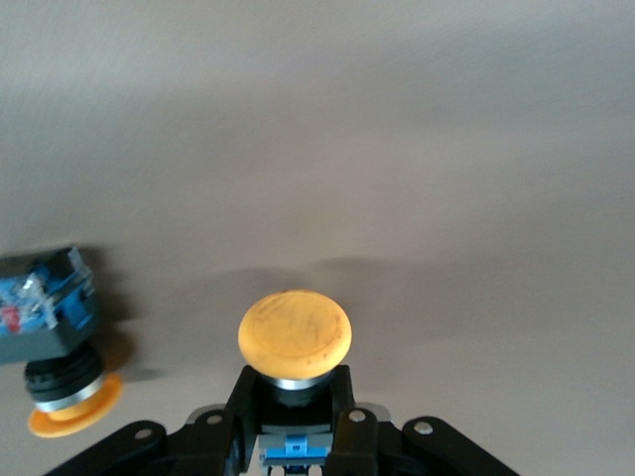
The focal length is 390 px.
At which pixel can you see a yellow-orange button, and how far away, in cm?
(295, 342), 13.3 cm

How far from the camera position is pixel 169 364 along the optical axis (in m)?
0.20

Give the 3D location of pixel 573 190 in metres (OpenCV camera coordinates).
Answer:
(0.111, -0.023, 0.167)

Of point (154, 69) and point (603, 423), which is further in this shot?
point (603, 423)

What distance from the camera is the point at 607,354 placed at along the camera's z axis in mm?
205

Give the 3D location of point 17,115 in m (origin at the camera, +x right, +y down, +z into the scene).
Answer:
(-0.117, -0.049, 0.147)

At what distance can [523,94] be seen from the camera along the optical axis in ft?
0.49

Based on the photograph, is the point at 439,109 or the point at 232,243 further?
the point at 232,243

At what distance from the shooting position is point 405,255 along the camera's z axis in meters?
0.18

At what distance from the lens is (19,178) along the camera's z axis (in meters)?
0.16

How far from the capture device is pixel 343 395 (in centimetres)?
13.5

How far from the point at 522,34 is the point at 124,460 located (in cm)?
18.7

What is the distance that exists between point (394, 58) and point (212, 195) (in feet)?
0.30

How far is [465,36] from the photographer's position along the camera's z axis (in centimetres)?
14.1

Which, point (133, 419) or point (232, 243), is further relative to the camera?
point (133, 419)

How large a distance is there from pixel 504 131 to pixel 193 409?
0.21 m

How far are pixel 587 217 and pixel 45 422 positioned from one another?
0.27 metres

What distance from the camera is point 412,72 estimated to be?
0.478 feet
